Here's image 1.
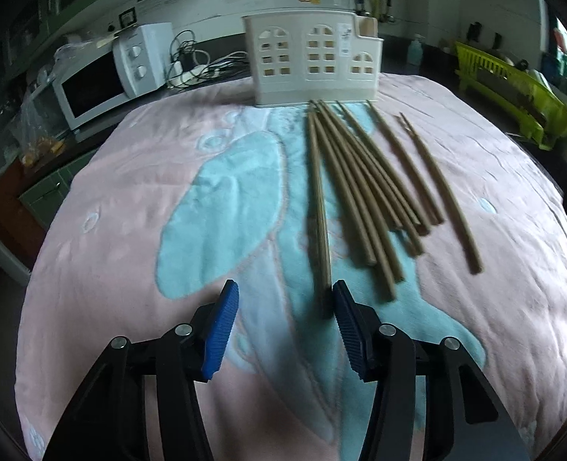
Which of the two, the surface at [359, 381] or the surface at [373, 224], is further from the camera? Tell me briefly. Farther: the surface at [373, 224]
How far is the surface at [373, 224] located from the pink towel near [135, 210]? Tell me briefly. Around 206 millimeters, point to point.
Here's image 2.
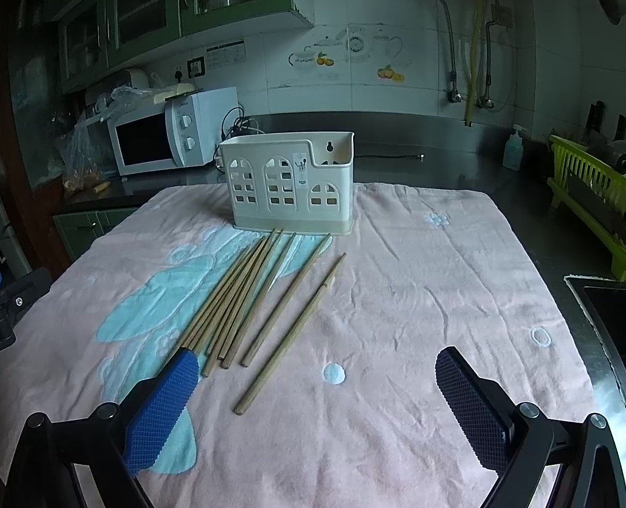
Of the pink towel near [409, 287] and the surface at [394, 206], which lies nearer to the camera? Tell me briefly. Closer: the pink towel near [409, 287]
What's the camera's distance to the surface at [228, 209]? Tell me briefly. 542 millimeters or so.
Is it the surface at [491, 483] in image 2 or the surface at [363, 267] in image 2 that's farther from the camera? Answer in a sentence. My answer is the surface at [363, 267] in image 2.
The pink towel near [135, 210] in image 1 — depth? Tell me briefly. About 183 millimeters from the camera.
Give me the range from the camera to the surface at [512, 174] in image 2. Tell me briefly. About 764 millimeters from the camera.
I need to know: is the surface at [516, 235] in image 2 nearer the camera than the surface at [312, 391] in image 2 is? No.
